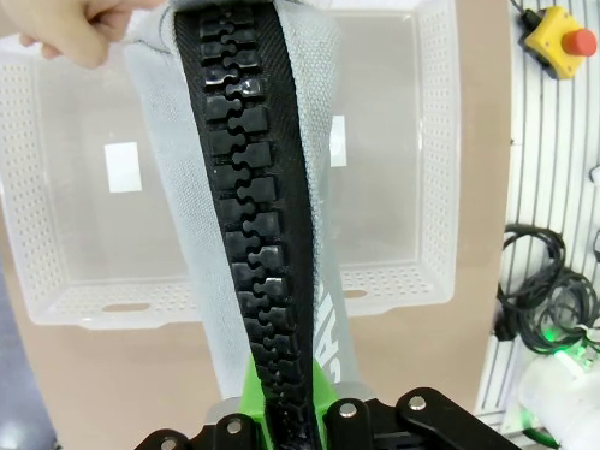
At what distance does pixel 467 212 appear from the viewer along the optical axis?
468mm

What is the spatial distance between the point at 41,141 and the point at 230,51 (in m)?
0.413

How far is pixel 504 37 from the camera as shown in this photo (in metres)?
0.422

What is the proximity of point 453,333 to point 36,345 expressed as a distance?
0.522 metres

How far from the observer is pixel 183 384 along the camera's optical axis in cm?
49.0

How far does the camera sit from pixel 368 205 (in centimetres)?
45.6

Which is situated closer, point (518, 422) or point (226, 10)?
point (226, 10)

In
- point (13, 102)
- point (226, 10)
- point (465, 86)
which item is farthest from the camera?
point (465, 86)

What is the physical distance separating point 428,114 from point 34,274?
437mm

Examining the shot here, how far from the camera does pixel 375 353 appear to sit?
50.3cm

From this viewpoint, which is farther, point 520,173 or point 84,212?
point 520,173

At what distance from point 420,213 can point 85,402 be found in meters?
0.471

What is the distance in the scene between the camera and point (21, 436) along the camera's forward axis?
1.416m

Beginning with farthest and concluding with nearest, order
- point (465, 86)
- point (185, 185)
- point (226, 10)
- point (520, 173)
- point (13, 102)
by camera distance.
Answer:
point (520, 173)
point (465, 86)
point (13, 102)
point (185, 185)
point (226, 10)

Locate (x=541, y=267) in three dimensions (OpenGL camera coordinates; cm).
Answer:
(38.3, -6.3, -61.6)

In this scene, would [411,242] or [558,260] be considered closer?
[411,242]

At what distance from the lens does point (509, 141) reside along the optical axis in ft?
1.470

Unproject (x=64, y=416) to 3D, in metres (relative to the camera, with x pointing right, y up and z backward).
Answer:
(-0.315, -0.258, -0.488)

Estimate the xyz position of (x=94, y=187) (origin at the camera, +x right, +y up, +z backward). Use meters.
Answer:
(-0.217, 0.042, -0.427)

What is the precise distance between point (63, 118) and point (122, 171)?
0.293 feet

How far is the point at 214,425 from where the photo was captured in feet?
0.368

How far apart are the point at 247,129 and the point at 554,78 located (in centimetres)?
61.9

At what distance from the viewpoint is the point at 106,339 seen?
18.41 inches
